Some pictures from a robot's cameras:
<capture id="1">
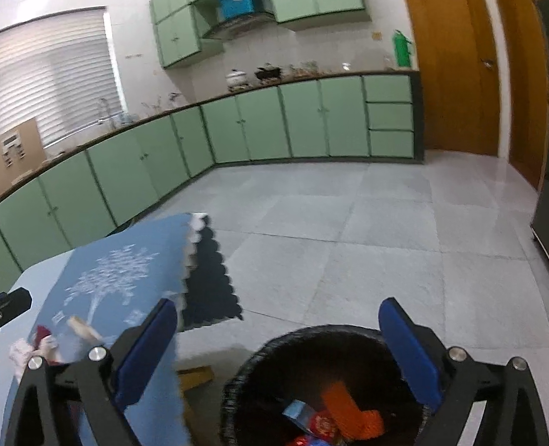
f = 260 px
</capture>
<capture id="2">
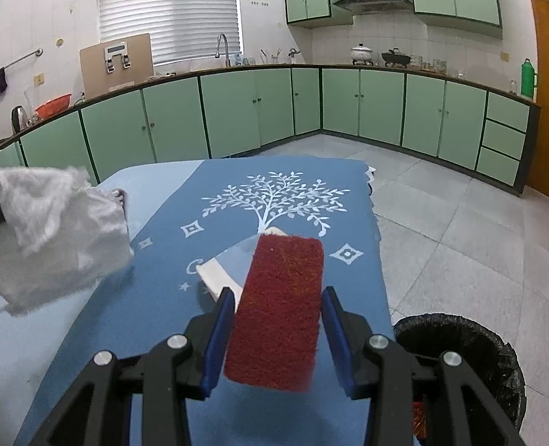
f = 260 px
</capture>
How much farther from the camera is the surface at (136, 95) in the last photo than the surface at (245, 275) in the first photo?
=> 22.6 cm
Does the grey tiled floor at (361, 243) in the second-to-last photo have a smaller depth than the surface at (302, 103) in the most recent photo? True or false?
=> True
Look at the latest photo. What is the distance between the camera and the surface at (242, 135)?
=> 199.2 cm
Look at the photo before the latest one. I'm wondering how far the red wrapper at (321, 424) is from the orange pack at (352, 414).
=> 8.3 cm
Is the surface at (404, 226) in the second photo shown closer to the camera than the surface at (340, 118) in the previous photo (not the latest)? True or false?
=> True
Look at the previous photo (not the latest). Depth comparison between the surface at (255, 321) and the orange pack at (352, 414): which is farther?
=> The surface at (255, 321)
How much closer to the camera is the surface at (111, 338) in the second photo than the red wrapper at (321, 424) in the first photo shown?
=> 25.2 cm
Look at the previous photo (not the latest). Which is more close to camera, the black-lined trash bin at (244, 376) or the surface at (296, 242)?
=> The black-lined trash bin at (244, 376)
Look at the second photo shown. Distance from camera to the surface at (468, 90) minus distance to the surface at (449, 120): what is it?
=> -24.0 cm
